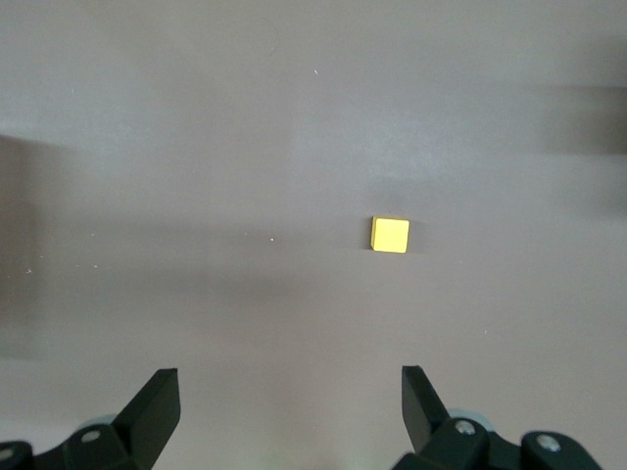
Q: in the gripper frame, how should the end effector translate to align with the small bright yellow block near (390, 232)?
right by 127 millimeters, up by 18 millimeters
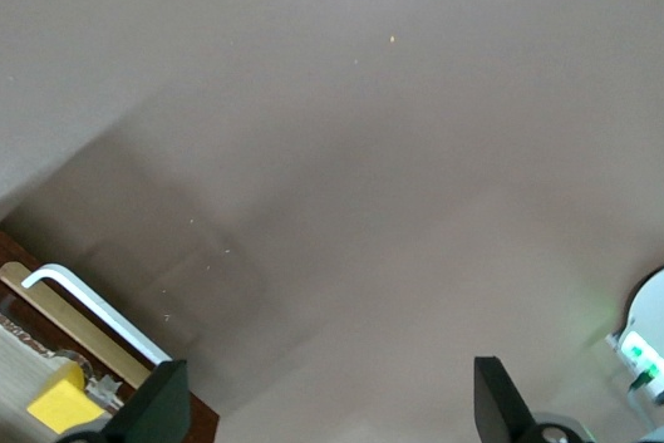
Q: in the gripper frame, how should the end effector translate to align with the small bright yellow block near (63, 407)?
left by 260 millimeters, down by 170 millimeters
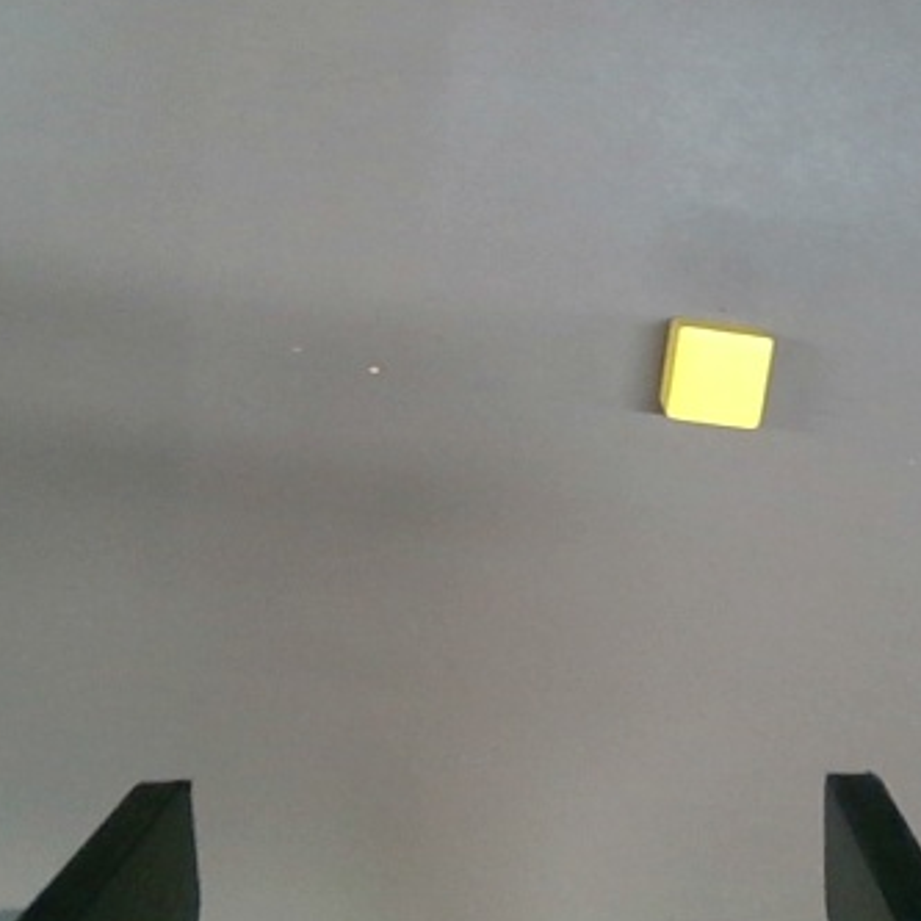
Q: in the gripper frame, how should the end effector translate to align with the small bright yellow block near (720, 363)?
right by 87 millimeters, up by 37 millimeters
